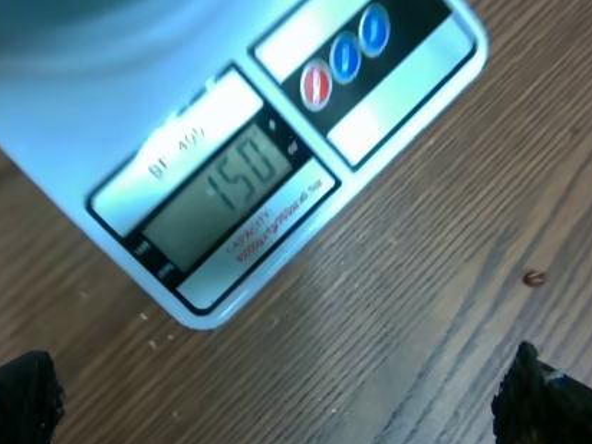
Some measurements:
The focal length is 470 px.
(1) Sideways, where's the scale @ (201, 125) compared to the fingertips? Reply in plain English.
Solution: The left/right displacement of the scale relative to the tool tip is 2.8 cm left.
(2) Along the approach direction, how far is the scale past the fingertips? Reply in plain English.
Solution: The axial distance from the jaws to the scale is 8.1 cm.
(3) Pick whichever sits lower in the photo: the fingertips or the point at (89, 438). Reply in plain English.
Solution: In the photo, the point at (89, 438) appears lower than the fingertips.
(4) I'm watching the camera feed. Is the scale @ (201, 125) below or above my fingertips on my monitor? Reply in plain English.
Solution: The scale @ (201, 125) appears above the fingertips in the image.
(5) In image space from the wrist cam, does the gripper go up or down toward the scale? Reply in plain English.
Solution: In the camera picture, the jaws need to travel toward the scale by going up.
